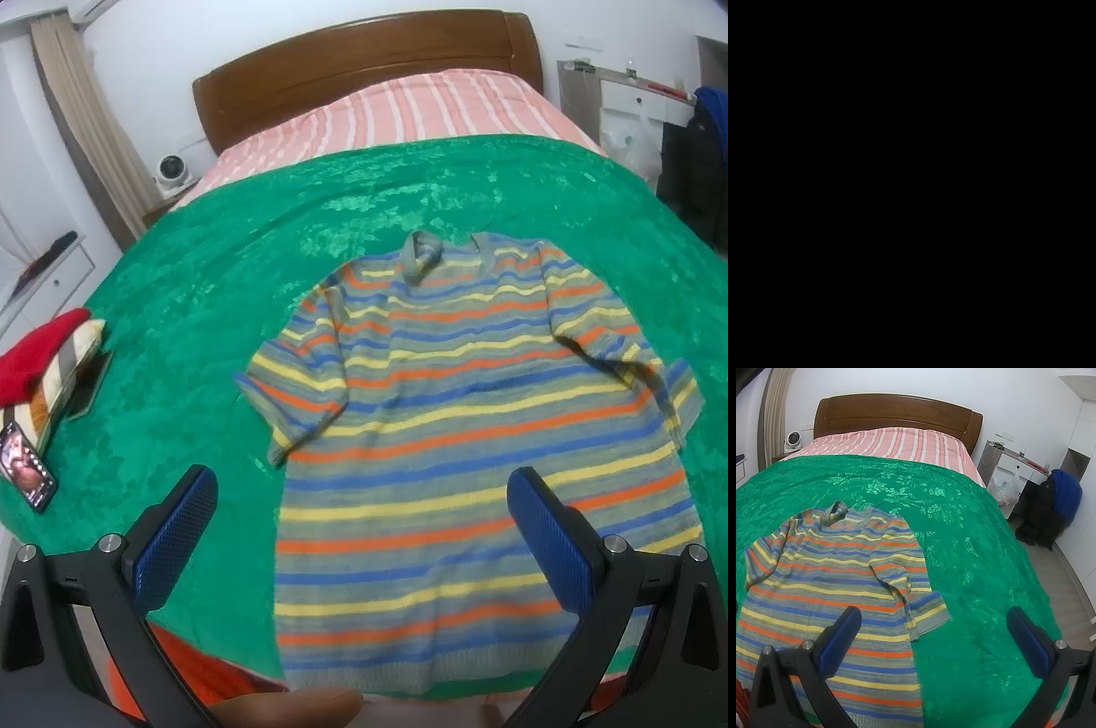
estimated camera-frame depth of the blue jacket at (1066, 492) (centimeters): 125.2
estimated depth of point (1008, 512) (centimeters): 172.3
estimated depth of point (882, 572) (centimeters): 32.0
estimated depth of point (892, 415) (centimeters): 136.4
